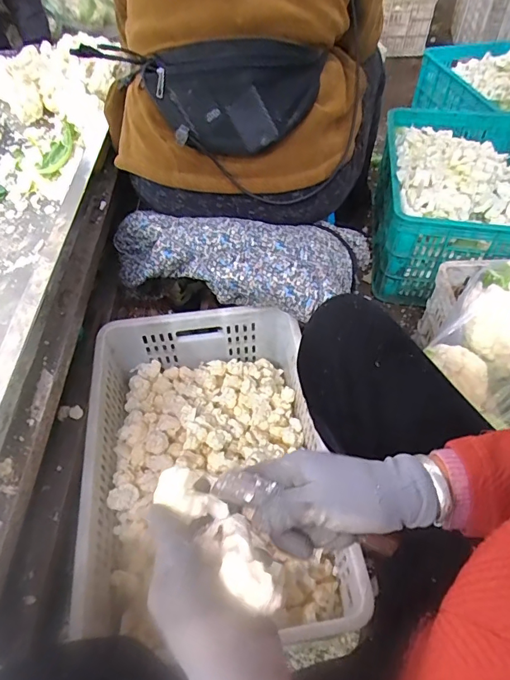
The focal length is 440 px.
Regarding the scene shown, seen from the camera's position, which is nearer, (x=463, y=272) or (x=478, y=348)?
(x=478, y=348)

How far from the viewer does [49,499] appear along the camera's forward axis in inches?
24.23

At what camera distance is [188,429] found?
73.7 centimetres

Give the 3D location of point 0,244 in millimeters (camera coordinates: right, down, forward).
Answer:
(-445, -167, 766)

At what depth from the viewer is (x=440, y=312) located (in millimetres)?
863

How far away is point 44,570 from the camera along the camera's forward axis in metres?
0.56

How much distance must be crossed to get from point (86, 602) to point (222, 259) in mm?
507

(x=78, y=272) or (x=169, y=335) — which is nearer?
(x=78, y=272)

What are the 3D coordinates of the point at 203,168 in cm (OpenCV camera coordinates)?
(-8.3, -27.9, 71.5)

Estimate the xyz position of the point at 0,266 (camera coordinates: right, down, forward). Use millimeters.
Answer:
(-422, -123, 727)

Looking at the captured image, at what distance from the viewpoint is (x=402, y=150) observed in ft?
3.73

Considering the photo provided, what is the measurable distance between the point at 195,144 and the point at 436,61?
1.46 m

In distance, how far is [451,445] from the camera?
336mm

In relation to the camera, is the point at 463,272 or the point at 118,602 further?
the point at 463,272

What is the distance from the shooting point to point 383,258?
1078 millimetres

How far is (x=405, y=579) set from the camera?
0.41m

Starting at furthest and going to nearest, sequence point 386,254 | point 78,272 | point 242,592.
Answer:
point 386,254
point 78,272
point 242,592

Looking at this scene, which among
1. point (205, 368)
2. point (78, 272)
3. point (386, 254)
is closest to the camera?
point (78, 272)

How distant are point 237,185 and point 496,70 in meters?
1.23

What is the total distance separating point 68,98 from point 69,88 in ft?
0.12

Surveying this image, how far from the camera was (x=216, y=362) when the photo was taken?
0.86 metres

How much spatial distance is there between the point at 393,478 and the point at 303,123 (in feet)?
1.89

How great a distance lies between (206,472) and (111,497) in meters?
0.14
